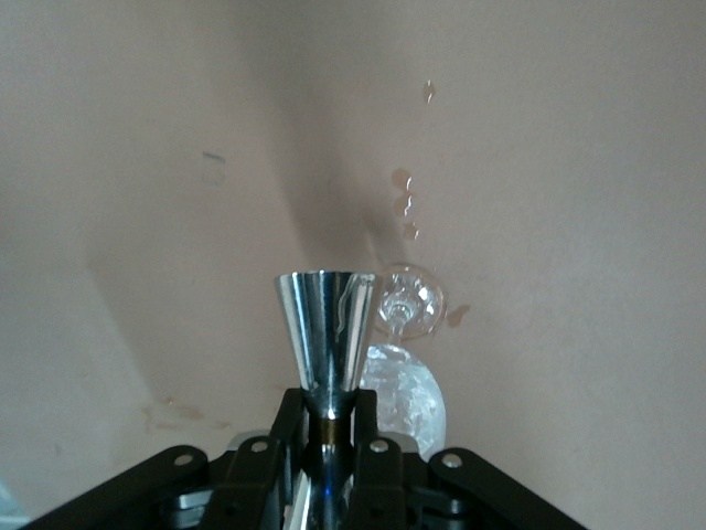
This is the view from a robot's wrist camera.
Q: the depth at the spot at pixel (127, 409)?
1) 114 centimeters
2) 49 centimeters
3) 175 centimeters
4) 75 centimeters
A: 2)
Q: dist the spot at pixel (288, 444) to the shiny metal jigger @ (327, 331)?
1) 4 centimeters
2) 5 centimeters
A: 1)
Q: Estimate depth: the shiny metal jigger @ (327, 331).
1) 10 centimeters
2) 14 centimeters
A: 2)
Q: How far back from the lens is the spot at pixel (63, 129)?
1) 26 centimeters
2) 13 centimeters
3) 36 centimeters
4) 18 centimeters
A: 3)
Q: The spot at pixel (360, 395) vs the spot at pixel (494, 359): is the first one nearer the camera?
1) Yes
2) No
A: 1)
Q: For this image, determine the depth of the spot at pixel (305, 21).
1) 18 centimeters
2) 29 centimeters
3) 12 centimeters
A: 2)
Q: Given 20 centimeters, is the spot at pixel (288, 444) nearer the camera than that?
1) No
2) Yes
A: 2)
